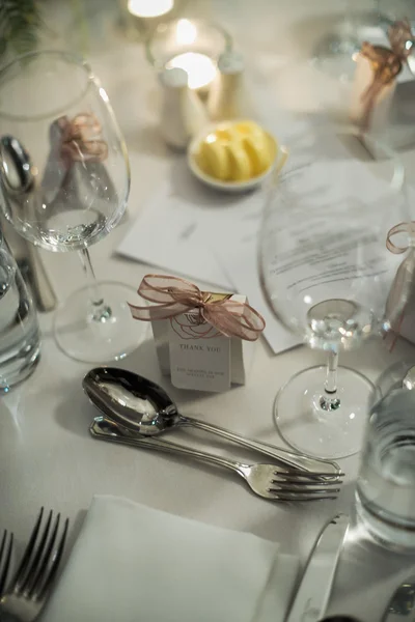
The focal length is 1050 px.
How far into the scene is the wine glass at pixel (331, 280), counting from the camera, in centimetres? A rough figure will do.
65
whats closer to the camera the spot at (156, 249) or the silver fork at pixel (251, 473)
silver fork at pixel (251, 473)
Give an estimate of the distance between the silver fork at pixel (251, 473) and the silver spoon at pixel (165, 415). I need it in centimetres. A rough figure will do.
7
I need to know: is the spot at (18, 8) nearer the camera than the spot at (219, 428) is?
no
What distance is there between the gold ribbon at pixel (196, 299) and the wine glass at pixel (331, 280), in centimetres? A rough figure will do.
8
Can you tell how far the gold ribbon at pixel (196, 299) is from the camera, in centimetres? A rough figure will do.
65
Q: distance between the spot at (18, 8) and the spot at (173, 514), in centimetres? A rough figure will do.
53
